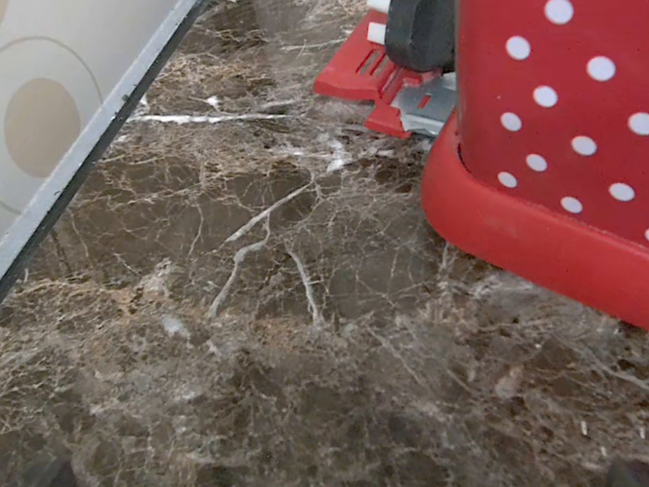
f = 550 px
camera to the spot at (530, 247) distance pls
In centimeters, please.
18.0 cm.
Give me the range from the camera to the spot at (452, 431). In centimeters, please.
18.3 cm.
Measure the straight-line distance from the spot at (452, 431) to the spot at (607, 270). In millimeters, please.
68 mm.
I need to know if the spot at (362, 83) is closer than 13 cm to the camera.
No.
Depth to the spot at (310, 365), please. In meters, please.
0.206 m.
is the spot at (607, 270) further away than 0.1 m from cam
Yes.
